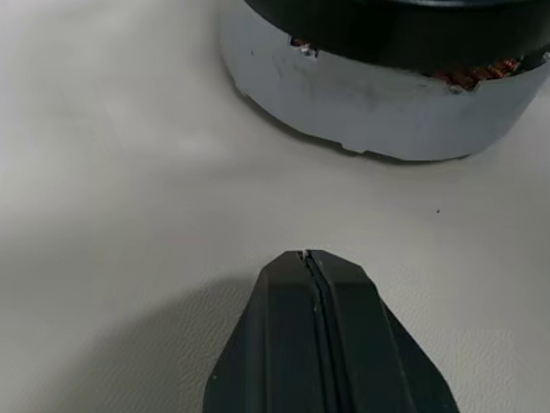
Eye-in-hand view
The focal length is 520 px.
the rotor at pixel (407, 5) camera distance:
9.6 cm.
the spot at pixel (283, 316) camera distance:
6.9 cm.
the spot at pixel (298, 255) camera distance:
9.7 cm.
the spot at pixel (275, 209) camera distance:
12.1 cm.
